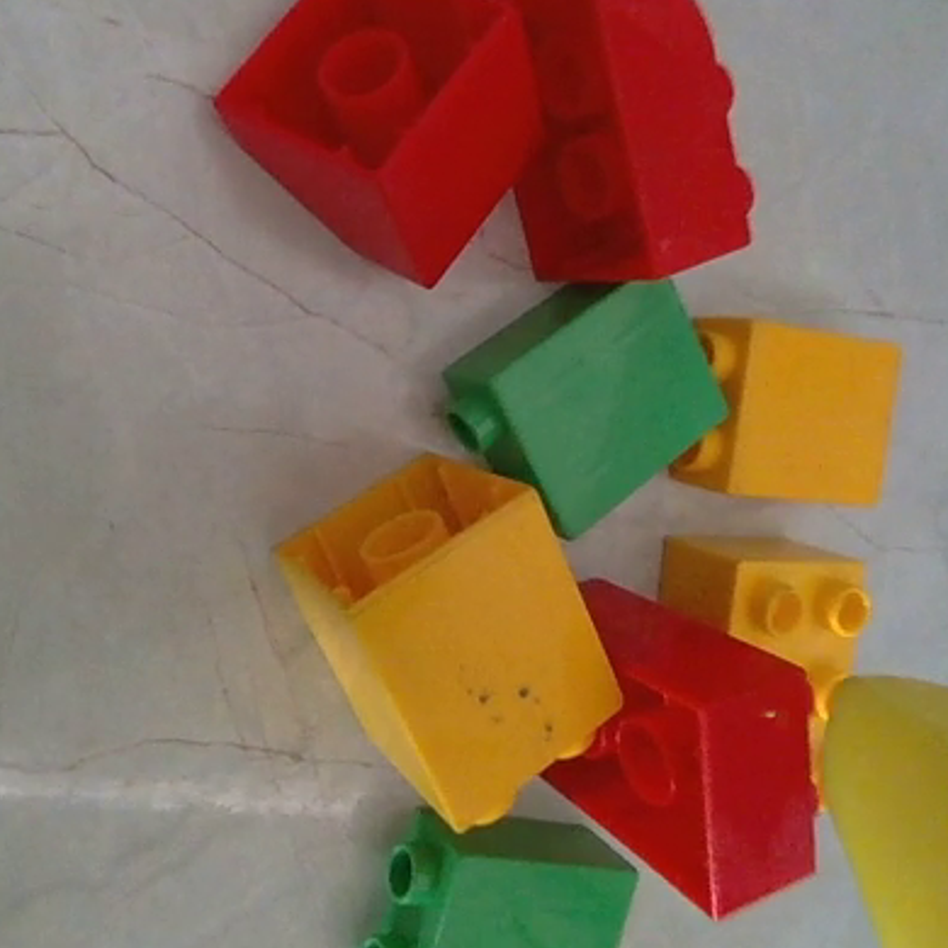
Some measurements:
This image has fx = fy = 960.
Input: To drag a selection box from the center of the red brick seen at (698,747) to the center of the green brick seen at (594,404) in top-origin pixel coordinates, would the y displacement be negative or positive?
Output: negative
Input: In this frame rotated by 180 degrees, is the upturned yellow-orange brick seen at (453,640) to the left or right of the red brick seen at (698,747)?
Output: right
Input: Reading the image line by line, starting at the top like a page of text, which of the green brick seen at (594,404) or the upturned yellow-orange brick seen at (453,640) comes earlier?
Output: the green brick
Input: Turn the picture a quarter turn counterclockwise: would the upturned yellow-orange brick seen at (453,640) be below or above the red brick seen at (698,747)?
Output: below
